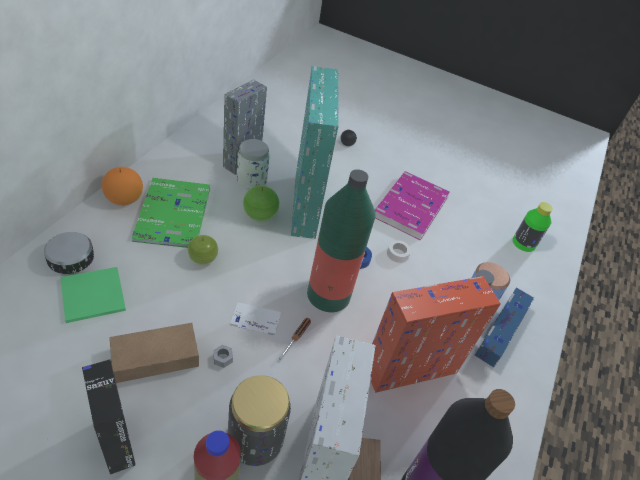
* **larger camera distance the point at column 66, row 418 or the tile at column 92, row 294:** The tile at column 92, row 294.
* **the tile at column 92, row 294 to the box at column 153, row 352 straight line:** 19.0cm.
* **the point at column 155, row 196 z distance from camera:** 120.7cm.
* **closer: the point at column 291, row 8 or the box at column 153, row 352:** The box at column 153, row 352.
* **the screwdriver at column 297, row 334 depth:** 101.5cm.
